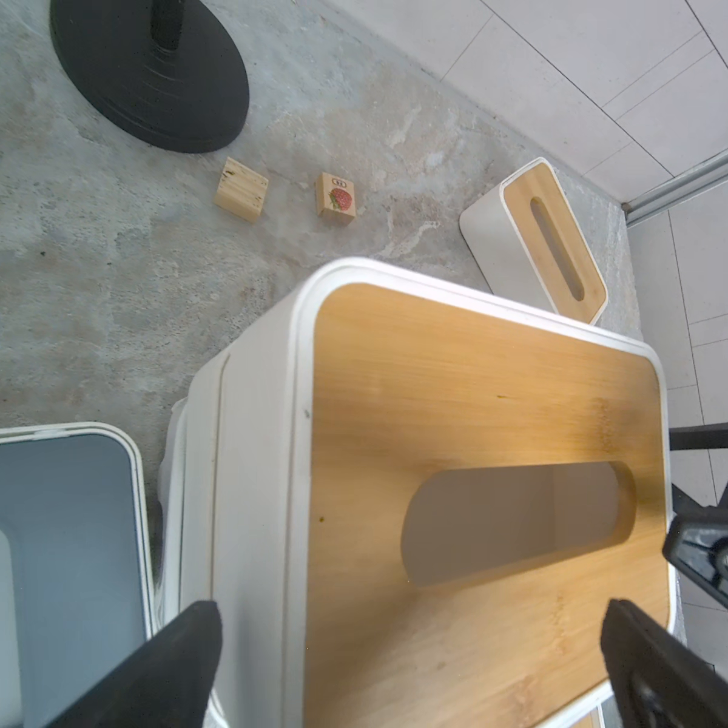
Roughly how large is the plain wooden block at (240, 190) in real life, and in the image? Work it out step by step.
Real size ≈ 3.2 cm
Edges: (230, 212), (251, 170)
Size in pixels = √((251 - 230)² + (212 - 170)²) = 47 px
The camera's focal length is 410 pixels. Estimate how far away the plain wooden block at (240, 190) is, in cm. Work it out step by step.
Distance from the camera = focal length · real size / size in pixels = 410 · 3.2 / 47 = 27.9 cm
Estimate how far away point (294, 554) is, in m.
0.08
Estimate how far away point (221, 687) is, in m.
0.10
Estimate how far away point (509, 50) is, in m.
0.46
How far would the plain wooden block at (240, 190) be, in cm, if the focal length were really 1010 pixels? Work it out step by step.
Distance from the camera = focal length · real size / size in pixels = 1010 · 3.2 / 47 = 68.8 cm
